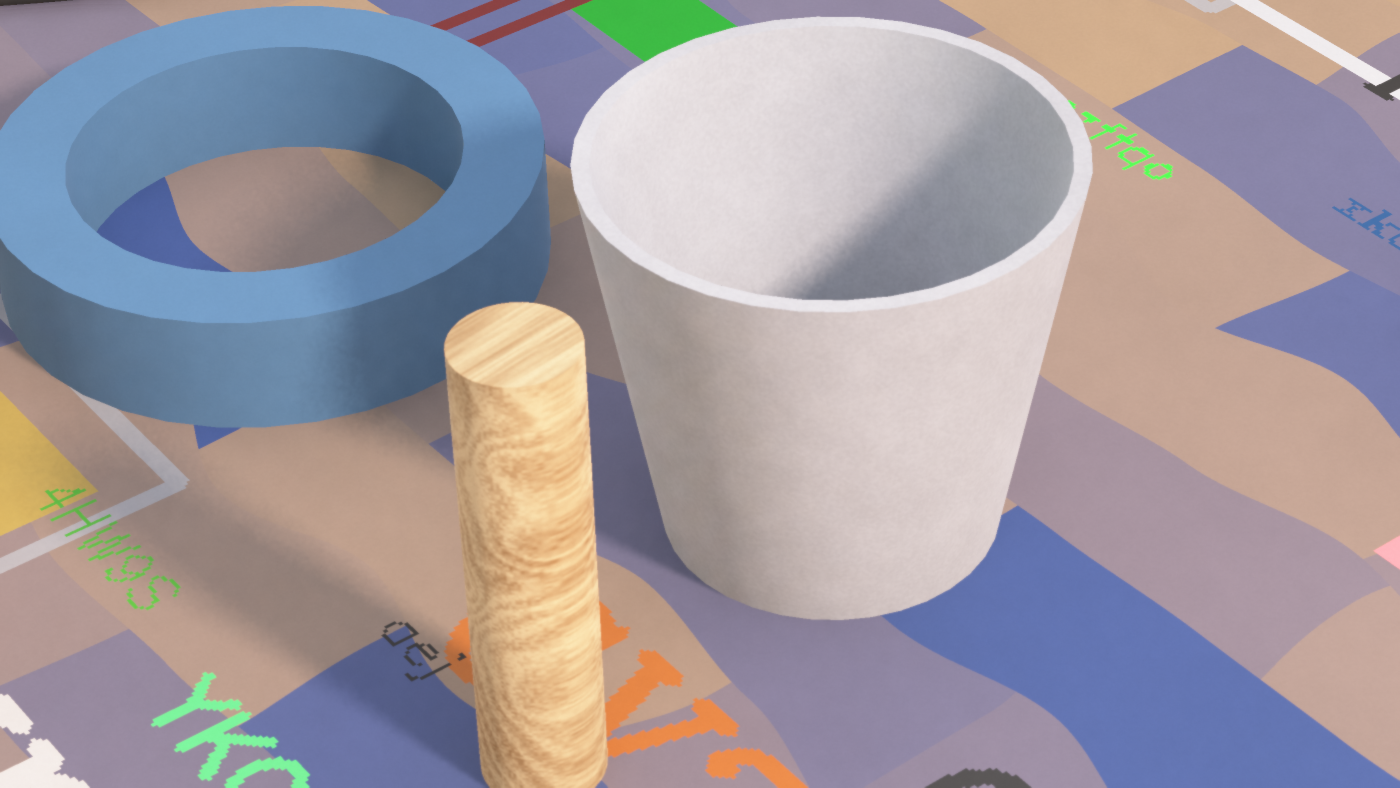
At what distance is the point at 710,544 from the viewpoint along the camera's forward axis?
0.584 metres

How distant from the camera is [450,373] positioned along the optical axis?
1.661ft

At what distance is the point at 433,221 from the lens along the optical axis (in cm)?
64.0

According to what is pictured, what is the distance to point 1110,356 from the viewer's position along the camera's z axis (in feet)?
2.108

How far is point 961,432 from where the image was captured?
1.838 ft

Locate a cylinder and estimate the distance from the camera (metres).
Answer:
(528,544), 0.519 metres

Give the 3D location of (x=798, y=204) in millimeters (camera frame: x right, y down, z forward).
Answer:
(17, -34, 610)

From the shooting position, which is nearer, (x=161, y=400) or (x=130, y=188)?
(x=161, y=400)

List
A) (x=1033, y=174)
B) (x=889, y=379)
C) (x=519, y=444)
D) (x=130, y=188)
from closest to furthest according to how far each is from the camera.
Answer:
(x=519, y=444)
(x=889, y=379)
(x=1033, y=174)
(x=130, y=188)

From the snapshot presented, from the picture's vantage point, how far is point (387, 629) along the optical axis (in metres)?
0.588

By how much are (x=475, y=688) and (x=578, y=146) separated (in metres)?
0.091

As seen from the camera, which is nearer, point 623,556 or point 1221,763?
point 1221,763

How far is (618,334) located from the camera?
1.864ft

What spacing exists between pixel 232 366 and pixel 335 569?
1.86 inches

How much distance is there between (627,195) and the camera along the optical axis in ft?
1.918

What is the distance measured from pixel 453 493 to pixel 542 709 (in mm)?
84

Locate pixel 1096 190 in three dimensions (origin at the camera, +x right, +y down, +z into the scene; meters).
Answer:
(0.079, -0.040, 0.685)

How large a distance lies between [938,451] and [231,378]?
0.140 meters
